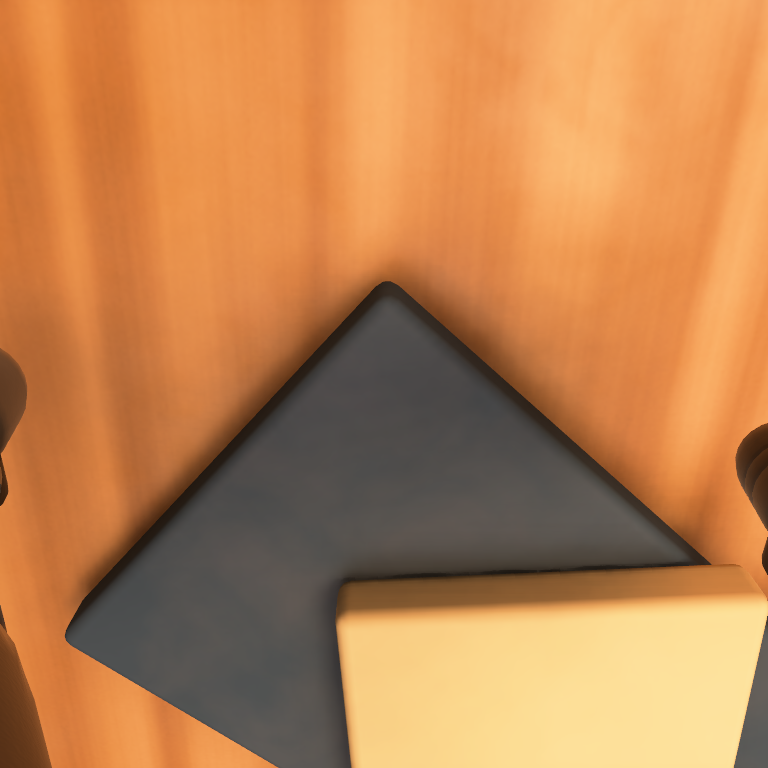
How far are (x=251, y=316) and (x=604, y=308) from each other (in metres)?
0.12

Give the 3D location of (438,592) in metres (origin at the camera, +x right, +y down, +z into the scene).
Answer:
(0.018, 0.069, 0.230)

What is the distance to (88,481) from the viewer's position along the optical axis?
25.3 cm

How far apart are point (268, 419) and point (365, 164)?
0.08 m

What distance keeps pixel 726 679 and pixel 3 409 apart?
0.758ft

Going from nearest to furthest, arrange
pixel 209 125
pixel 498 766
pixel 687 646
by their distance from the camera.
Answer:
pixel 209 125 → pixel 687 646 → pixel 498 766

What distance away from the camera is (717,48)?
0.20 m

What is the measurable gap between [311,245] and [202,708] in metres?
0.18

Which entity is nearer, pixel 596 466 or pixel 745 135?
pixel 745 135

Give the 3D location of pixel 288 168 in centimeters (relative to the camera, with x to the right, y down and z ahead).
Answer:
(-2.9, -6.5, 20.8)

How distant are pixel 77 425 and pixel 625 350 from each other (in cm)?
19.1

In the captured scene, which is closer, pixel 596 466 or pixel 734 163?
pixel 734 163

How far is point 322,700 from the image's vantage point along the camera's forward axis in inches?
10.45

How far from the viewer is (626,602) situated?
222mm

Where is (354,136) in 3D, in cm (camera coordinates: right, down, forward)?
(-0.9, -7.3, 20.4)

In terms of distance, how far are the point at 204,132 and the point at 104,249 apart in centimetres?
4.9

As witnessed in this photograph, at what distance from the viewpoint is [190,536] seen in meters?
0.23

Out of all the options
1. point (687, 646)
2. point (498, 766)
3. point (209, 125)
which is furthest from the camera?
point (498, 766)

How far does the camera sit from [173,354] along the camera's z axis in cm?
23.3

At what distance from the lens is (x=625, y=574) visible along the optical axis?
0.764 ft

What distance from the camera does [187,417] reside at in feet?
0.80

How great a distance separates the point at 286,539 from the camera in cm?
23.4
